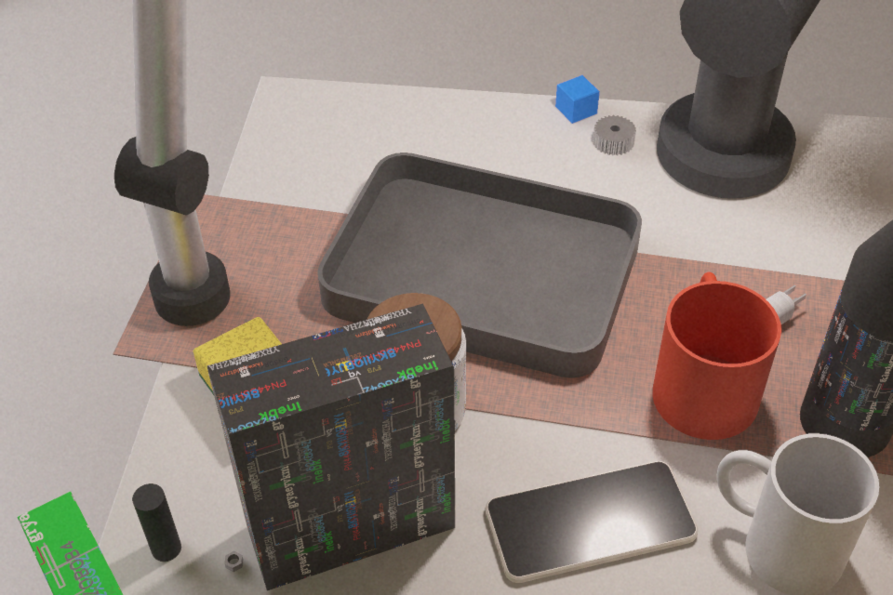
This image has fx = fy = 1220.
In this image, the depth of the mug at (720, 337) is roughly 41.5 inches.
Relative to the camera, the cube at (577, 99) sits at a depth of 50.0 inches.
The camera sees the tray at (487, 258) at a depth of 45.5 inches.
